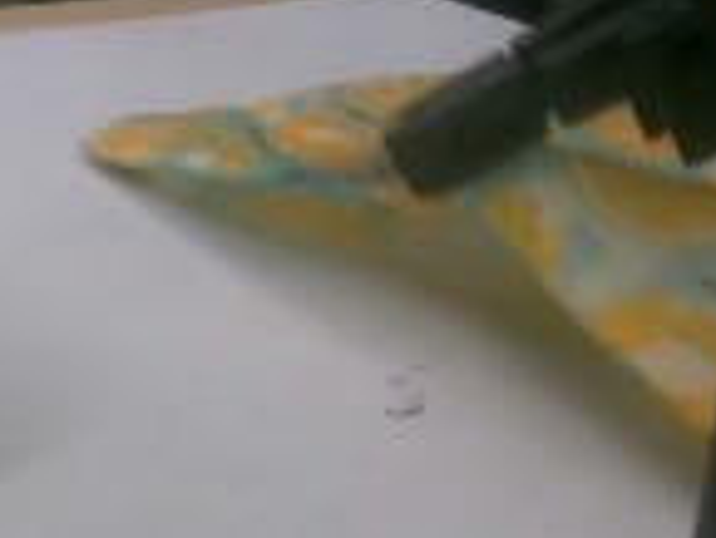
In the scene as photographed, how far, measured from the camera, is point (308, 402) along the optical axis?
280 millimetres

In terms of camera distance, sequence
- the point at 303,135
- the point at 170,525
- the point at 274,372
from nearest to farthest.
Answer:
the point at 170,525 → the point at 274,372 → the point at 303,135

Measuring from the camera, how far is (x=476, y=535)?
0.813ft

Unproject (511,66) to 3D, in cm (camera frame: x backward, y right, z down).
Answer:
(-30.3, 3.7, -5.2)

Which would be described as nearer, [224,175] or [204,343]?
[204,343]

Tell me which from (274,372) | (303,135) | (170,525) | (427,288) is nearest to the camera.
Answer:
(170,525)

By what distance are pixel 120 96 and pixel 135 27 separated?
0.109 metres

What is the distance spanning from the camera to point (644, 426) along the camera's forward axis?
30.8 cm

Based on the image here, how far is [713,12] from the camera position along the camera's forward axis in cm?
28.7

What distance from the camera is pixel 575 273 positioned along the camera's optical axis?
1.053ft

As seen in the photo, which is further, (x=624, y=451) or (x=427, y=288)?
(x=427, y=288)

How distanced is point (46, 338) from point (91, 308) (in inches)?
0.87

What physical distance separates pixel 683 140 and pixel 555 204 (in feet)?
0.125

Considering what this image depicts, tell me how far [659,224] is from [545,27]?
0.209ft

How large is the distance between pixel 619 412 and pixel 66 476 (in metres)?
0.156

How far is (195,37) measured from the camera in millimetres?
554

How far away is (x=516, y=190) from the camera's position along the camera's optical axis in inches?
13.05

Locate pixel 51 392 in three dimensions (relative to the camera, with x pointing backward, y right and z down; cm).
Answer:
(-25.7, -7.5, 3.0)

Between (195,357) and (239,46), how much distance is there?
305 mm

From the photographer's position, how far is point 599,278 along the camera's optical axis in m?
0.320

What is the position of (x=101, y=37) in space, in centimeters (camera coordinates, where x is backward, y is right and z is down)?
(-52.1, -12.5, -11.4)

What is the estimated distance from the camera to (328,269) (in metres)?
0.349

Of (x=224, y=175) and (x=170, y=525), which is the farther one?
(x=224, y=175)
